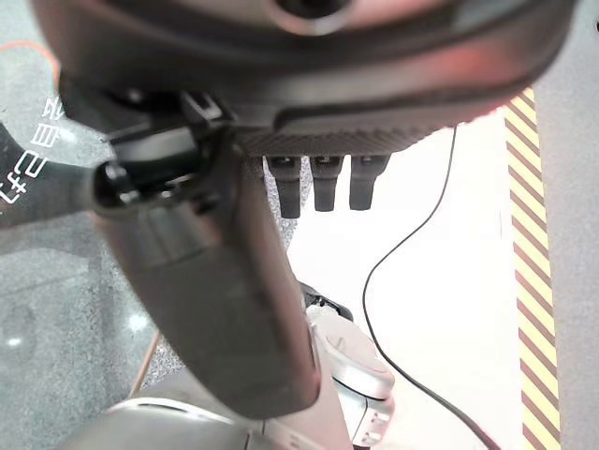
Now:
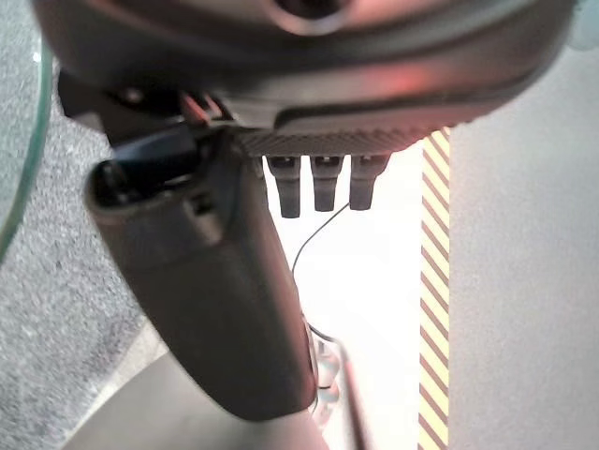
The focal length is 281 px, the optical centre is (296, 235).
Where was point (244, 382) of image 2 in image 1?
on the gripper
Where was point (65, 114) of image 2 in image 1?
on the gripper
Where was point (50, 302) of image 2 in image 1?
hidden
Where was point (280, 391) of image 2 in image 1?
on the gripper
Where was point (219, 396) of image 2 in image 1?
on the gripper
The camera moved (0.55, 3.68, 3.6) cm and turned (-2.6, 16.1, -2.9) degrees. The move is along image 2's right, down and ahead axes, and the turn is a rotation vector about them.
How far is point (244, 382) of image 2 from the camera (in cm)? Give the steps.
Same point in image 1: it moves with the camera, so can't triangulate
Depth ≈ 7.5 cm
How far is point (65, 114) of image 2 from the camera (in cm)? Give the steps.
Same point in image 1: it moves with the camera, so can't triangulate
Depth ≈ 4.8 cm
